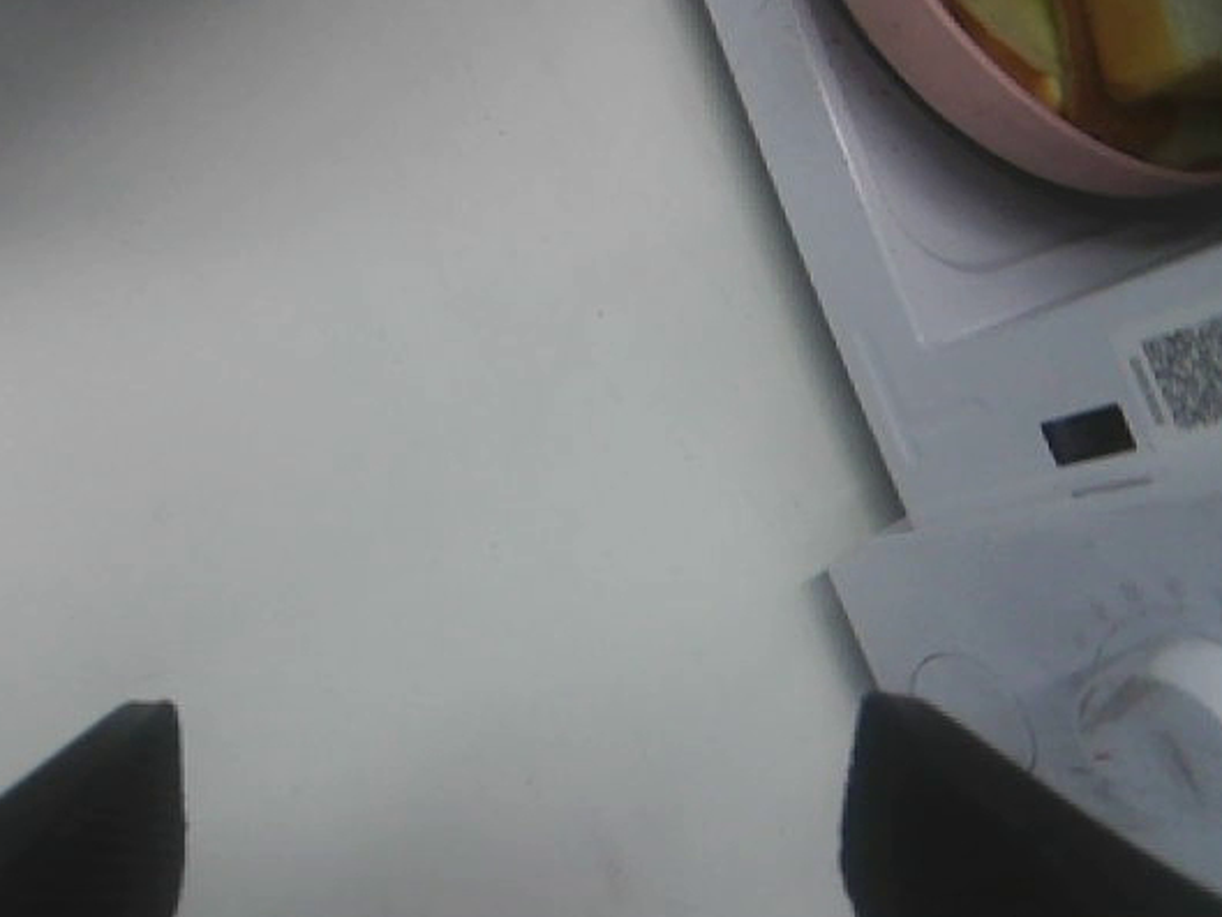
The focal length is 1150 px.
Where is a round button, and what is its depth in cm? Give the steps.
Pixel: (1167, 717)
Edge pixels: (1166, 640), (1166, 818)
Size in pixels = 818 − 640 = 178 px
Physical size ≈ 3.5 cm
Depth = focal length × physical size ÷ size in pixels = 1150 × 3.5 ÷ 178 = 22.6 cm
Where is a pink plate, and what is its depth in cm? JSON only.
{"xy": [899, 8], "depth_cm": 28.7}
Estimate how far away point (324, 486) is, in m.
0.283
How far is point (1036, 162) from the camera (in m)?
0.305
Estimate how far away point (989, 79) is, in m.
0.286
